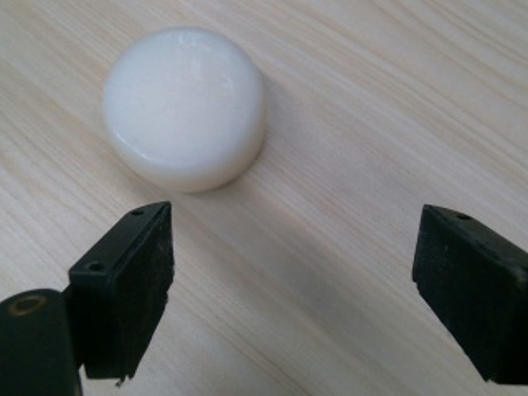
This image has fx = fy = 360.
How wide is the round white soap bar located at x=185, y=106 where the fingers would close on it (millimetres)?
62 millimetres.

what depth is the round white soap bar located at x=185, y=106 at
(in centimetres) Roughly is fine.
13 centimetres.

